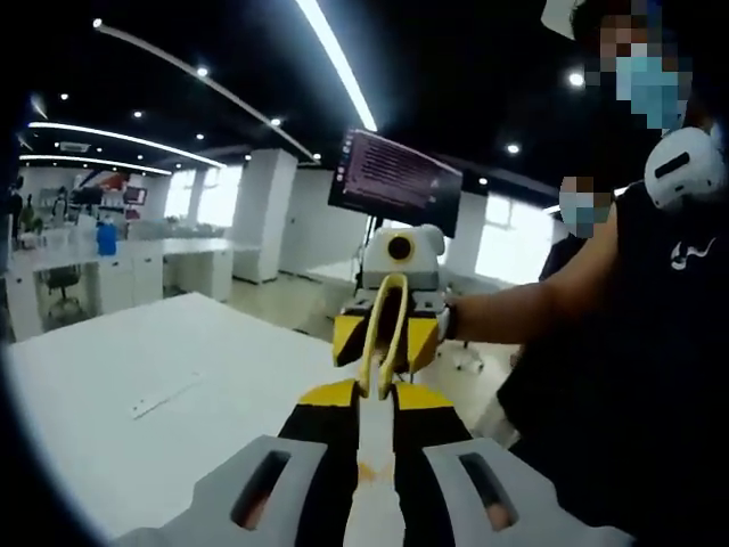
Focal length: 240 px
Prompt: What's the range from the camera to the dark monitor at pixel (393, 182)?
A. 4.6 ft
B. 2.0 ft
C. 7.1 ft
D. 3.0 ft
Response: D

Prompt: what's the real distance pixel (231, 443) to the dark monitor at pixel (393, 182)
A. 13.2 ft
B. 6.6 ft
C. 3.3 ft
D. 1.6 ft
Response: C

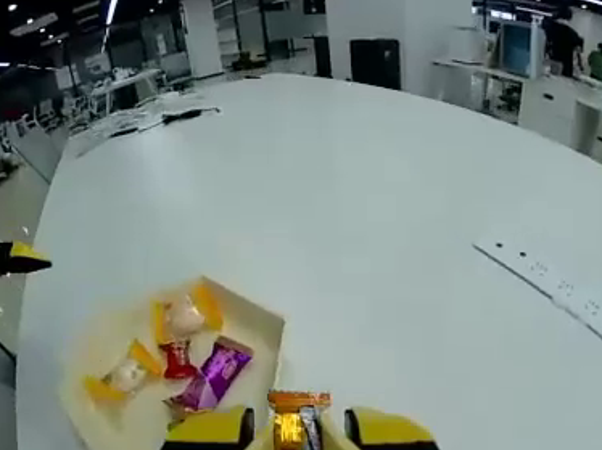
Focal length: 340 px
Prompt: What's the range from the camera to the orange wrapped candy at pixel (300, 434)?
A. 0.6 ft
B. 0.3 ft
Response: B

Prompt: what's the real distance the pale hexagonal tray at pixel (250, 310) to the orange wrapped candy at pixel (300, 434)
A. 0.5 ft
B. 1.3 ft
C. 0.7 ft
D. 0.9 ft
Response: C

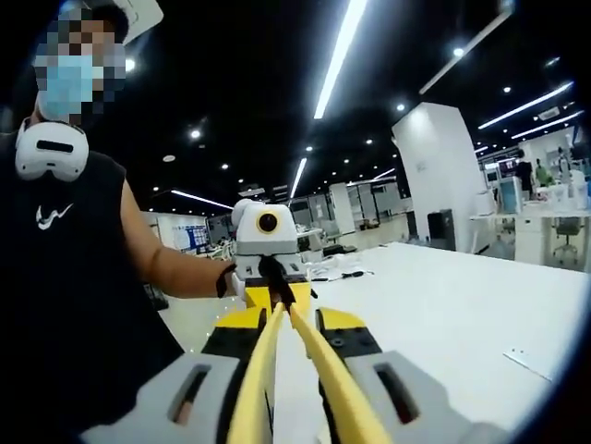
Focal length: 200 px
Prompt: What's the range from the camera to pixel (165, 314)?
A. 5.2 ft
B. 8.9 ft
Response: B

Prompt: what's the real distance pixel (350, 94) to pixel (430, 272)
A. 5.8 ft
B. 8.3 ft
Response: B

